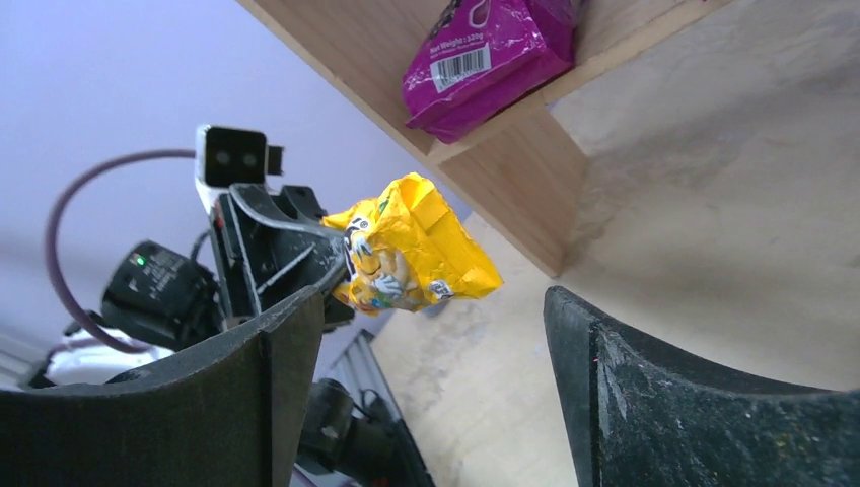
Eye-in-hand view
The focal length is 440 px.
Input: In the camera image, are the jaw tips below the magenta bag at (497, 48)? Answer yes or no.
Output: Yes.
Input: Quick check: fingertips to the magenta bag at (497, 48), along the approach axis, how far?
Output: Roughly 21.5 cm.
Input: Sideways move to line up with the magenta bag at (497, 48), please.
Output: 4.2 cm to the right or so.
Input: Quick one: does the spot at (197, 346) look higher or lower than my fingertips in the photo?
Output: In the photo, the spot at (197, 346) appears lower than the fingertips.
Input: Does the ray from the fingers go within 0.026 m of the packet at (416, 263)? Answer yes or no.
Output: Yes.
